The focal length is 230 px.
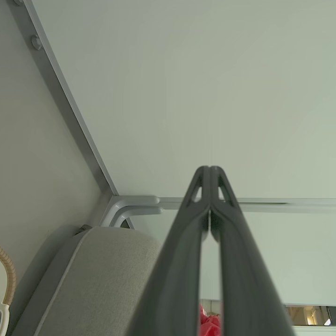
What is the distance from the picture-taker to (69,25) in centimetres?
58.8

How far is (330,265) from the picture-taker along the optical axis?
35.56 inches

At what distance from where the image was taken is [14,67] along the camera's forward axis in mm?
636

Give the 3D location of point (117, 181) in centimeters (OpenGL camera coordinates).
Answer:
(-17.8, -4.9, -85.7)

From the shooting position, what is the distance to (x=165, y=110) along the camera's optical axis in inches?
26.19

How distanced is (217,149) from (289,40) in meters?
0.34

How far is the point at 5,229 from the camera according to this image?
57.5 cm

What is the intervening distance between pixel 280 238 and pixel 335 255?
11.14 inches

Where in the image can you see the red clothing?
(209, 324)

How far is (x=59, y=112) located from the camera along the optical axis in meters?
0.79

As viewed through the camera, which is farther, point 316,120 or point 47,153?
point 47,153

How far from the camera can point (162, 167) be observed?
0.79 metres

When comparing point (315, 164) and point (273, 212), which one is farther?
point (273, 212)

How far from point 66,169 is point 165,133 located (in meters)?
0.36

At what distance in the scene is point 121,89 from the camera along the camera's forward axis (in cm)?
65.6

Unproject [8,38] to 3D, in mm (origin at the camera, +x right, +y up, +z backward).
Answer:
(-398, 324, -620)

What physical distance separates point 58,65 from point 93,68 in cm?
9.6

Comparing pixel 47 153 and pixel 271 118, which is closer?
pixel 271 118
